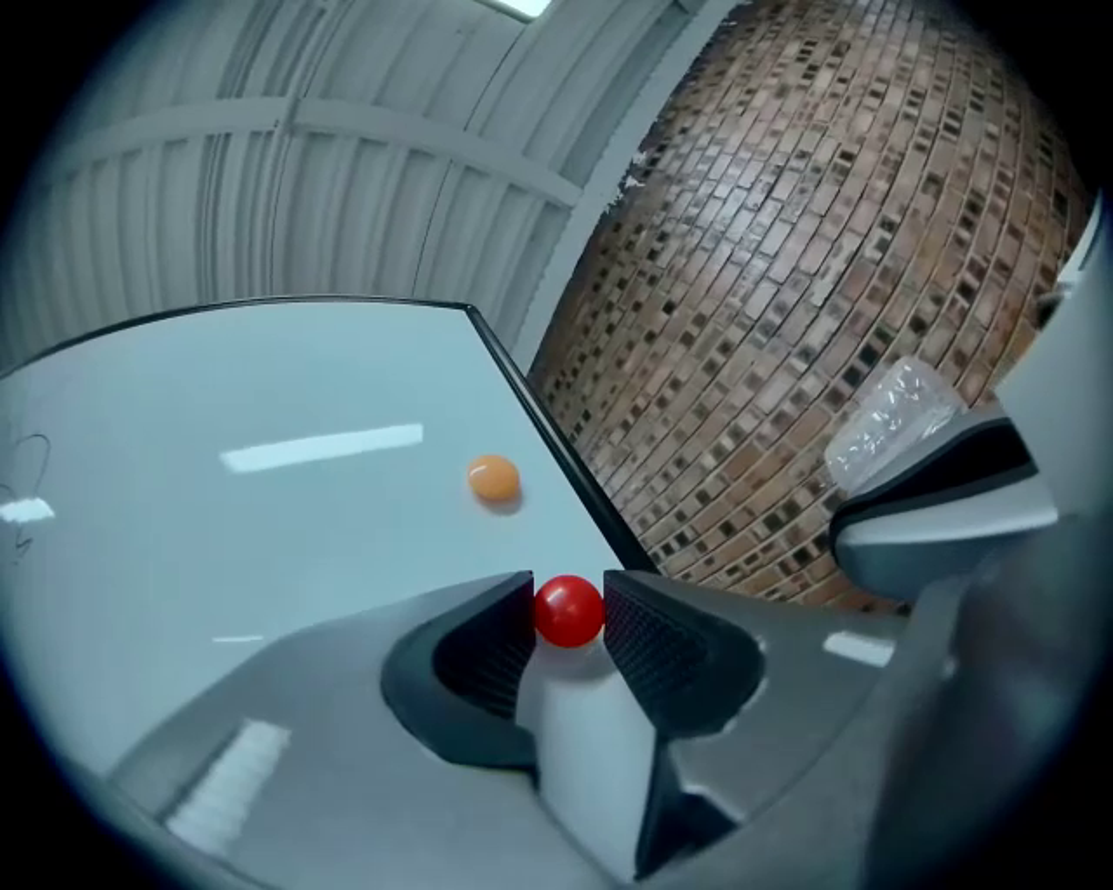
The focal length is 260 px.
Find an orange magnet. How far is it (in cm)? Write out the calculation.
Pixel: (496, 478)
Edges: (468, 481), (519, 481)
Size in the image = 519 - 468 = 51 px
Physical size ≈ 2.8 cm
Depth = focal length × physical size / size in the image = 260 × 2.8 / 51 = 14.3 cm
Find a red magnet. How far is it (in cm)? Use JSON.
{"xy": [569, 617], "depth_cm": 9.6}
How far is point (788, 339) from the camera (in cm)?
51.1
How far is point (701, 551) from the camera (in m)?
0.719
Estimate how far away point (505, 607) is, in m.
0.075
